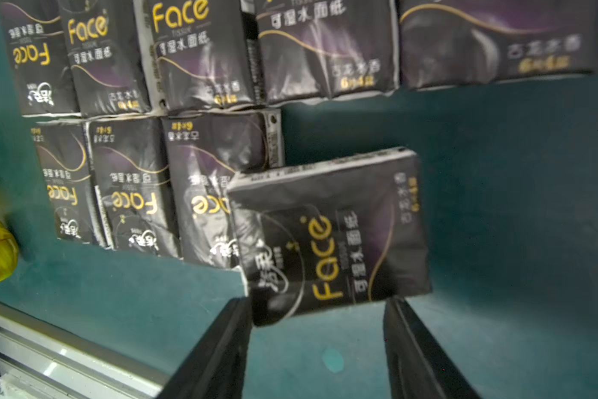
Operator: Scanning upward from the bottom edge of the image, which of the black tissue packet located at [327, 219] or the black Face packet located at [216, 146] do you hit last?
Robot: The black Face packet.
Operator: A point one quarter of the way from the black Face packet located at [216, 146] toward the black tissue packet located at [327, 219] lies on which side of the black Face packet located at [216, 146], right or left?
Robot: Right.
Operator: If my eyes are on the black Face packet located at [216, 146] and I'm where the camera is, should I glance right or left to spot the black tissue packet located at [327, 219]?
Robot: Right.
